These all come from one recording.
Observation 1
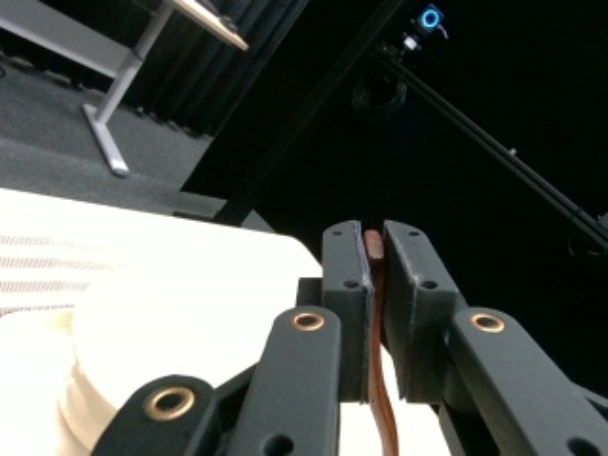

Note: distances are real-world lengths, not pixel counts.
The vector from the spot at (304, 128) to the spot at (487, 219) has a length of seventy-six centimetres.
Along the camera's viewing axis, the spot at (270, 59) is one hundred forty-four centimetres out.
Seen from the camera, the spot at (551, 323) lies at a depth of one hundred fifteen centimetres.
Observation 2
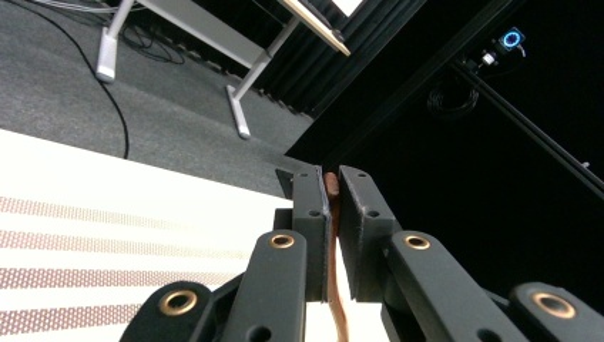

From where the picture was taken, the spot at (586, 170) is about ninety-nine centimetres away.
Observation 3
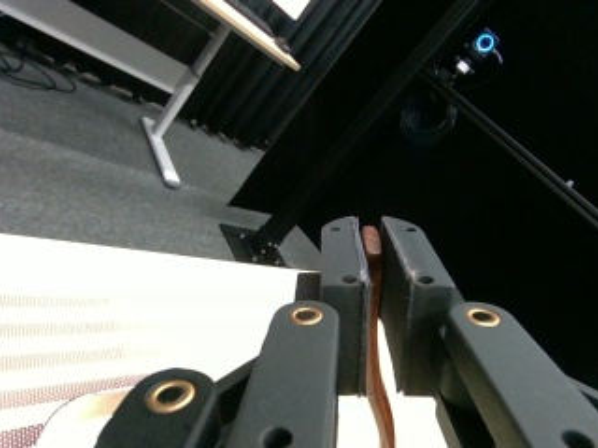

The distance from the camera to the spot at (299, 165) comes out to one hundred sixty-five centimetres.
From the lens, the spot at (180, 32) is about one hundred ninety-seven centimetres away.
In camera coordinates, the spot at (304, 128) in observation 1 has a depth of one hundred sixty-two centimetres.
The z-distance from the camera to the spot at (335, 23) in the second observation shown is two hundred eight centimetres.
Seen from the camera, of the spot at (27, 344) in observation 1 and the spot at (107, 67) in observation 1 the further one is the spot at (107, 67) in observation 1.
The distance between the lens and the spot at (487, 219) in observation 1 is one hundred twenty-eight centimetres.
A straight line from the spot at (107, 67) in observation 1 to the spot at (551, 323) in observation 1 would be two hundred two centimetres long.
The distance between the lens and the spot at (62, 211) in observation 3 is one hundred thirty-four centimetres.
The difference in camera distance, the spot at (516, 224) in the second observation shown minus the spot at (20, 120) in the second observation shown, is seventeen centimetres.
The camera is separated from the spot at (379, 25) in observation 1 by one hundred forty-five centimetres.
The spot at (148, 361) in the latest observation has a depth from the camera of thirty-one centimetres.
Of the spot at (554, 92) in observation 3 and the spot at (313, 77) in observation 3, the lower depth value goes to the spot at (554, 92) in observation 3.
